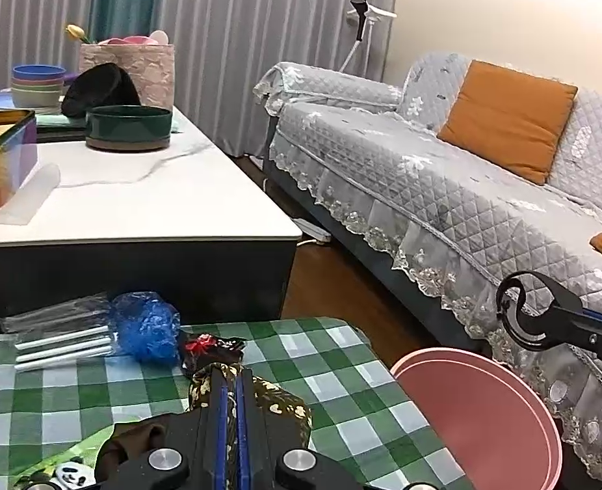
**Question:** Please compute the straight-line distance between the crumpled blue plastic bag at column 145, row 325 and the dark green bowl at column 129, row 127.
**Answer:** About 35.9 cm

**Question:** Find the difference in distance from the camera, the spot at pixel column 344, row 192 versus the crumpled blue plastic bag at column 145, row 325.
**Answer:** About 93.9 cm

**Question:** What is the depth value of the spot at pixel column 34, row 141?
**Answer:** About 43.5 cm

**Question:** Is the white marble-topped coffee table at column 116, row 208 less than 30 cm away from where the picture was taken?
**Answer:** No

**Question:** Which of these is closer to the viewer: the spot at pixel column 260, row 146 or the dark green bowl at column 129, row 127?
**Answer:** The dark green bowl at column 129, row 127

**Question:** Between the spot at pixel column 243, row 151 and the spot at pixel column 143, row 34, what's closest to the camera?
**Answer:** The spot at pixel column 143, row 34

